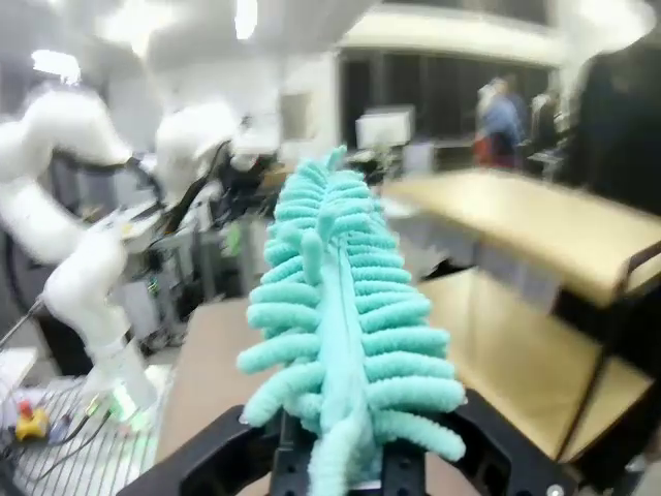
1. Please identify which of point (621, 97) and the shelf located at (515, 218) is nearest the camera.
shelf located at (515, 218)
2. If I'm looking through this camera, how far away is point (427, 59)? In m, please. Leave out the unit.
6.537
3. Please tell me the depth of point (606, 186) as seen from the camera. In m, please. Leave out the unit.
0.470
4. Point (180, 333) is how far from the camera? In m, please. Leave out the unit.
2.329
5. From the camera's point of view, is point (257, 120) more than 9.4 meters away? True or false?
false
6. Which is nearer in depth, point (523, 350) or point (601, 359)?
point (601, 359)
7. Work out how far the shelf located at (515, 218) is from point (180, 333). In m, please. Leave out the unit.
2.391
